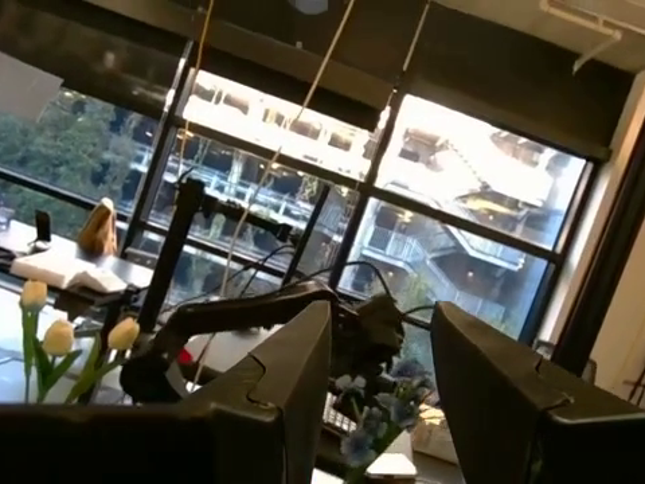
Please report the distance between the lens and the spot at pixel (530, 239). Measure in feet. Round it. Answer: Somewhere near 12 feet.
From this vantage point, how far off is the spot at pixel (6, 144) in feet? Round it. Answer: Close to 11 feet.
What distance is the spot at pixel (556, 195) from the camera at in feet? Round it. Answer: 11 feet from the camera.
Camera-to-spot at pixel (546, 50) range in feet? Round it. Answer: Somewhere near 11 feet.
